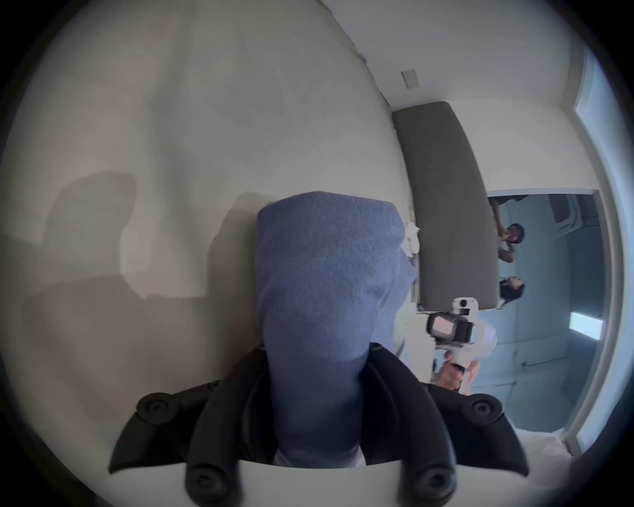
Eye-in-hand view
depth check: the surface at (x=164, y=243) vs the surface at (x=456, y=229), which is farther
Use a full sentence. Ranking the surface at (x=164, y=243) and the surface at (x=456, y=229) by depth, the farther comes out as the surface at (x=456, y=229).
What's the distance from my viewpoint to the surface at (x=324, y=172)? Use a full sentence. From the viewpoint of this photo, the surface at (x=324, y=172) is 0.188 metres away.
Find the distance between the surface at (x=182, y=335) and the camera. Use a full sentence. From the lens, the surface at (x=182, y=335) is about 0.075 metres away.
